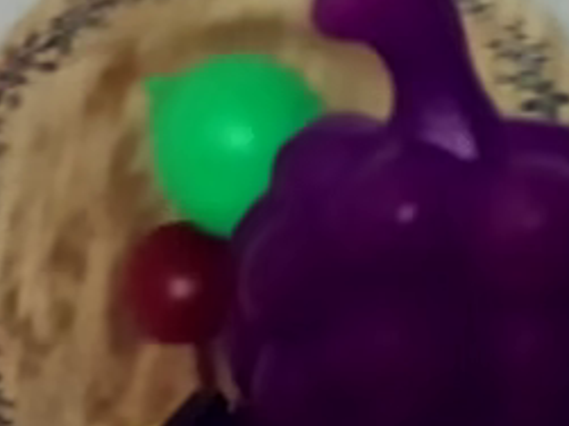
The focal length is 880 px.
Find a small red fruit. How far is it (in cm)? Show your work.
Location: (177, 284)
Opposite edges: (174, 225), (174, 343)
Apparent span = 343 - 225 = 118 px
Actual span ~ 4.5 cm
Depth = focal length * actual span / apparent span = 880 * 4.5 / 118 = 33.6 cm
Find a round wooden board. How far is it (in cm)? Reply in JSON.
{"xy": [14, 241], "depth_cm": 37.4}
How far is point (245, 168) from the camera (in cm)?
29.7
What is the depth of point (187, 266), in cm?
31.9
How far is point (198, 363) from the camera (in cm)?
34.8
